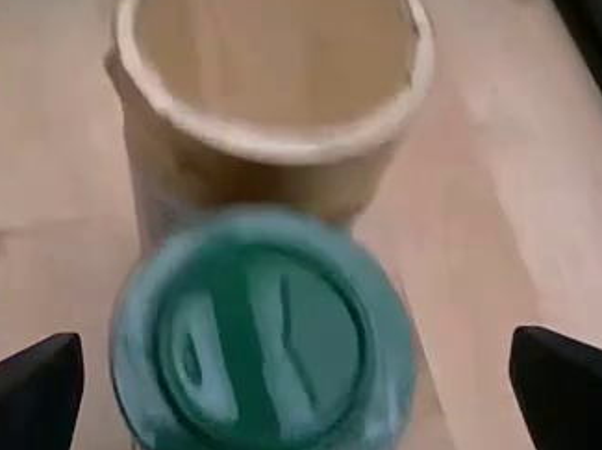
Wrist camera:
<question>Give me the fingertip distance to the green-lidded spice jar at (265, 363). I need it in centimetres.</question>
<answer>2.7 cm.</answer>
